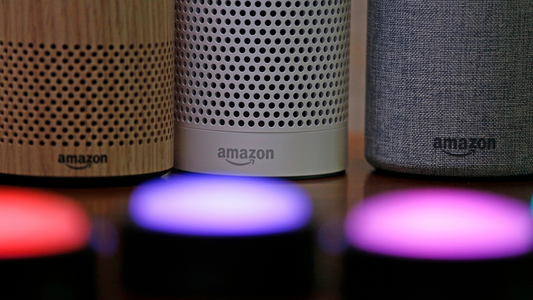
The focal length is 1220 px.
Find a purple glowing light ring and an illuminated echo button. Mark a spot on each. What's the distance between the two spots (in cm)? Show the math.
Purple glowing light ring: pixel (220, 206), depth ≈ 52.4 cm
Illuminated echo button: pixel (218, 238), depth ≈ 48.4 cm
Offset in the image plane ≈ 1.1 cm
Depth offset = 52.4 - 48.4 = 4.0 cm
Straight-line distance = sqrt(offset in the image plane^2 + depth offset^2) = sqrt(1.1^2 + 4.0^2) = 4.1 cm
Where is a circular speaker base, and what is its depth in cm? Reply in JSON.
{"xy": [262, 153], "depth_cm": 55.7}
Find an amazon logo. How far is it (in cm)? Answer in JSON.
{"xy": [463, 145], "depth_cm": 55.9}
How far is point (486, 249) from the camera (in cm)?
48.5
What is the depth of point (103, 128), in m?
0.533
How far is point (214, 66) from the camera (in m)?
0.556
